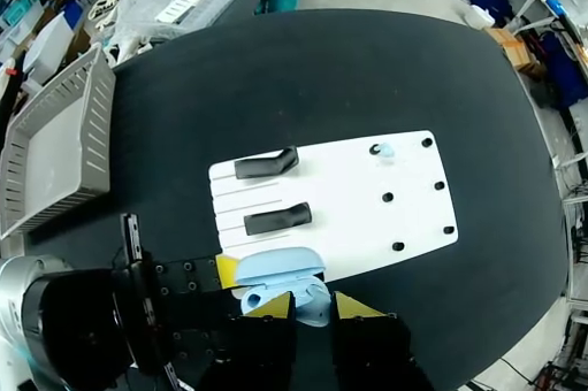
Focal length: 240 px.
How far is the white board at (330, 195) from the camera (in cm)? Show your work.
True size ≈ 15.7 cm
Endpoints: (322, 144), (345, 276)
Size in the image = sqrt((345 - 322)^2 + (276 - 144)^2) = 134 px
Distance from the camera = focal length * true size / size in the image = 240 * 15.7 / 134 = 28.1 cm
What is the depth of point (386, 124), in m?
0.307
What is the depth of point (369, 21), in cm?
33.6
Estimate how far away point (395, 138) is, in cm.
29.6
